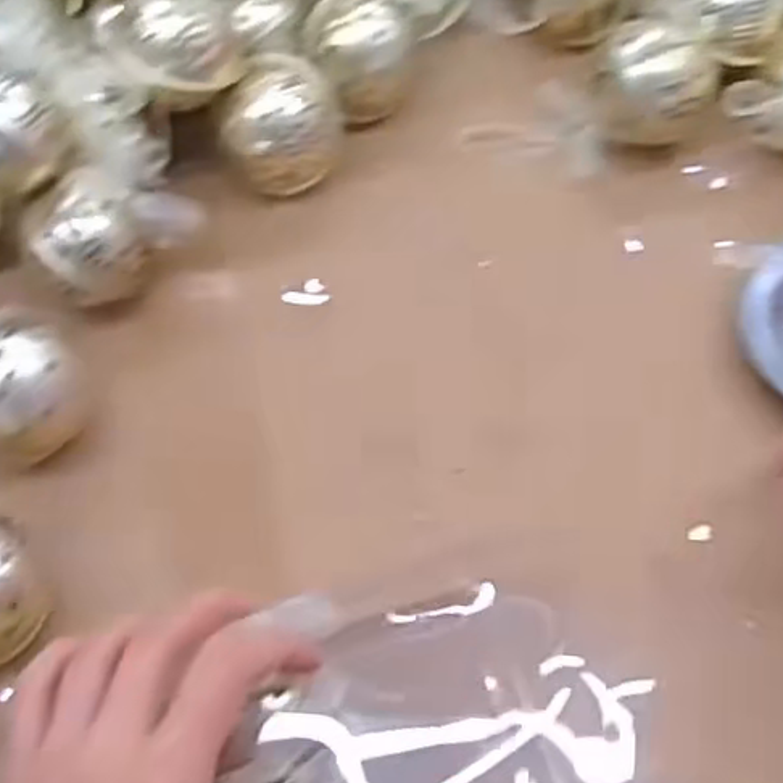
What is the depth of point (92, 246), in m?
0.423
